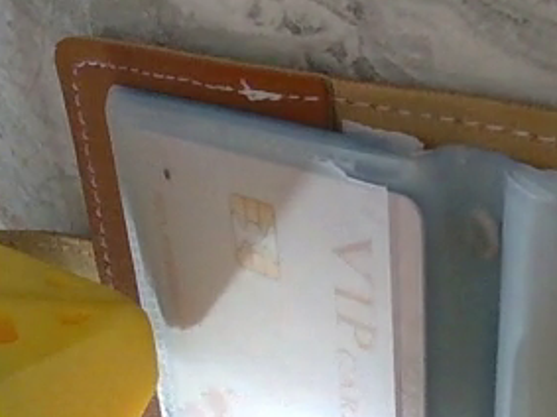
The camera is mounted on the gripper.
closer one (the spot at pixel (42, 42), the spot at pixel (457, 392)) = the spot at pixel (457, 392)
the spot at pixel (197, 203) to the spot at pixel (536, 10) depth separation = 34 millimetres
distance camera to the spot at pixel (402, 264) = 86 millimetres
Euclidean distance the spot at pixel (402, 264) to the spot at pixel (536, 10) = 31 millimetres
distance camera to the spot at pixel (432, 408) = 90 millimetres
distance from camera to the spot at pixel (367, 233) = 88 millimetres
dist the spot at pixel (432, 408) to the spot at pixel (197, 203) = 44 millimetres
